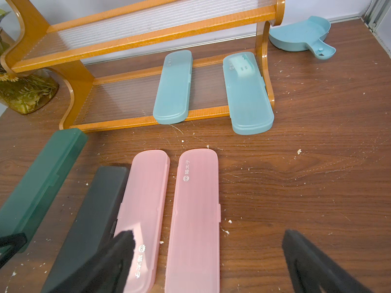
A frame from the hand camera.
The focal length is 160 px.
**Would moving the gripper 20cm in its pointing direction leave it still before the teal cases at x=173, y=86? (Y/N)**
Y

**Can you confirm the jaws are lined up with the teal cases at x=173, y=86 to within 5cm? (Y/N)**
N

